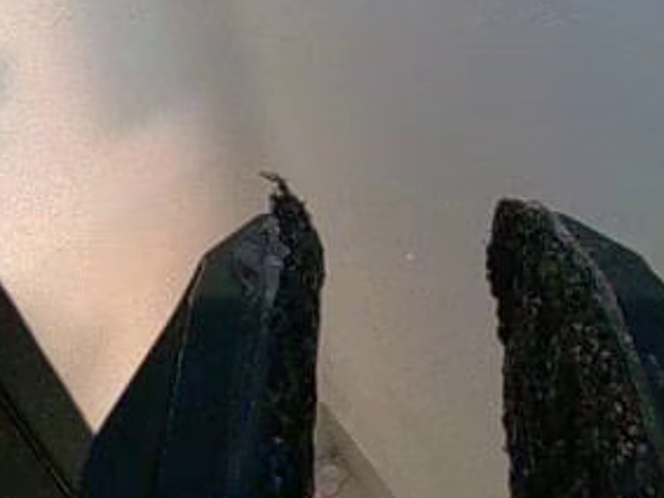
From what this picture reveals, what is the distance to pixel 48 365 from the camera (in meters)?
0.681

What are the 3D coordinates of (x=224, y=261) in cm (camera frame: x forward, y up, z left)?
(9.5, -0.1, 1.1)

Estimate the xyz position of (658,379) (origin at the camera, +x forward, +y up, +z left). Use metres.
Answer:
(0.079, -0.010, -0.027)

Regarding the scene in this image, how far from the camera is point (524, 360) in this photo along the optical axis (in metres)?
0.104

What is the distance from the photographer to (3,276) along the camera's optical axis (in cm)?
61.4

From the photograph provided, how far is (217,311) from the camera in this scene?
0.288ft

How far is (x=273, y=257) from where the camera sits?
0.308ft

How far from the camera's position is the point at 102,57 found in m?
0.538

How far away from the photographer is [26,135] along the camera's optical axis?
553mm

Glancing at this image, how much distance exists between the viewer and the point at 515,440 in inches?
4.23

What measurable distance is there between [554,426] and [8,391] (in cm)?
62.9

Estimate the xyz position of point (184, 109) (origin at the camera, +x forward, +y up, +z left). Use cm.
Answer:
(58.8, 8.9, 9.2)

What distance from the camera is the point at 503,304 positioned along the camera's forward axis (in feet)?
0.375
